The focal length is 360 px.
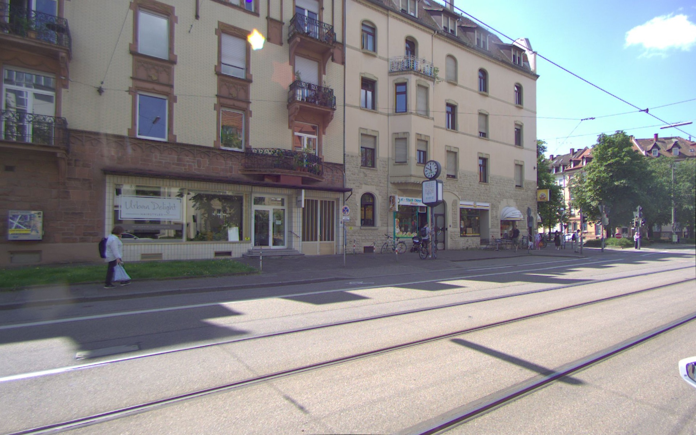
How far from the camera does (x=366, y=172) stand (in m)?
22.0

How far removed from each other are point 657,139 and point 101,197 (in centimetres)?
9685

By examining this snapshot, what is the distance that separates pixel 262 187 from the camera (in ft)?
59.6

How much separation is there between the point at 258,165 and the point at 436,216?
45.9ft

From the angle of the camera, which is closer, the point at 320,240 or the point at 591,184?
the point at 320,240

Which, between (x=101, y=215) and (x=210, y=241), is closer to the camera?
(x=101, y=215)

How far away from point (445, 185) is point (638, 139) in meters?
75.1

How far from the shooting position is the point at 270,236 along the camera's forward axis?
62.6 ft

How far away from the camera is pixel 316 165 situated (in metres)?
20.1

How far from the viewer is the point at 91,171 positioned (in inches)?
561

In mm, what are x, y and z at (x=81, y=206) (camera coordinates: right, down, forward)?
(-10620, -533, 14052)

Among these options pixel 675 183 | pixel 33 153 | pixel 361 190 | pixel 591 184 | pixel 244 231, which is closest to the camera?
pixel 33 153

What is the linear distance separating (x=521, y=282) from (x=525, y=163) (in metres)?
25.1

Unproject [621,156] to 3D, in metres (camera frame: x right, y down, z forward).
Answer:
(31.37, -7.04, 41.27)

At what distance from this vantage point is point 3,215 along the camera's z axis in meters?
12.8

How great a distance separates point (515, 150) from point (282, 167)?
2263 cm

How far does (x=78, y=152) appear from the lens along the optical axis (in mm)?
14023

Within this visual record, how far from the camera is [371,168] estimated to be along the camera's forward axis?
2219 centimetres

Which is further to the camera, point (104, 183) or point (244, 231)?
point (244, 231)

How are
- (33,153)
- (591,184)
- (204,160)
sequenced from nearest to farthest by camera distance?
(33,153), (204,160), (591,184)

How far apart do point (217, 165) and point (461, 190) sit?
58.6 feet

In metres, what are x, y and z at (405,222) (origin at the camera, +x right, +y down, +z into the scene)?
(3.63, 0.11, 23.63)

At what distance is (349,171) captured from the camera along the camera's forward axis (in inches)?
836
